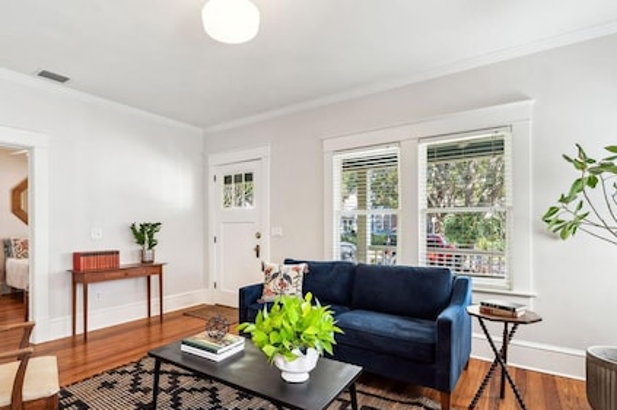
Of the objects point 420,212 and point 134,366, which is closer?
point 134,366

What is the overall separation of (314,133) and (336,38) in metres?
1.48

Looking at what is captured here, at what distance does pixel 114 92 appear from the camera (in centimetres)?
377

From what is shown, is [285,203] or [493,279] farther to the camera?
[285,203]

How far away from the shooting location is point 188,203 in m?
5.04

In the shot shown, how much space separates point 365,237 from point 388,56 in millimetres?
1850

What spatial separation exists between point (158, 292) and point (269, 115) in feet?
9.35

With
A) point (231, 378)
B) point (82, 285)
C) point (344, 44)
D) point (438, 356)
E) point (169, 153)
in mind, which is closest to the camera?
point (231, 378)

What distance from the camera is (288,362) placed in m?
1.76

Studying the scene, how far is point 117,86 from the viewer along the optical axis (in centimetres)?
362

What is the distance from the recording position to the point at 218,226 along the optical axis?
512cm

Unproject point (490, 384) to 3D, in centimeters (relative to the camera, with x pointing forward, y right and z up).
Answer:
(281, 138, -140)

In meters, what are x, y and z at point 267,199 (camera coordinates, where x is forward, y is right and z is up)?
(4.65, -0.60, 0.07)

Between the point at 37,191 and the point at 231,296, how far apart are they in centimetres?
279

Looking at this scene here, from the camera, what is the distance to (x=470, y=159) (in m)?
3.48

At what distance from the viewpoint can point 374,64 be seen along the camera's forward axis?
345 cm

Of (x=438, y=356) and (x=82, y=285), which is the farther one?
(x=82, y=285)

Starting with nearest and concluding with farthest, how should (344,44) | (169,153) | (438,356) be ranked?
(438,356) → (344,44) → (169,153)

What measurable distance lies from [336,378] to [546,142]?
104 inches

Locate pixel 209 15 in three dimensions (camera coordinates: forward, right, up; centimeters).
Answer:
(204, -61, 113)

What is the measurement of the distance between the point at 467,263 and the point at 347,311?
127 cm

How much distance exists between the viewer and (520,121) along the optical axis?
10.5 ft

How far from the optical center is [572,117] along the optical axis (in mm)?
3068
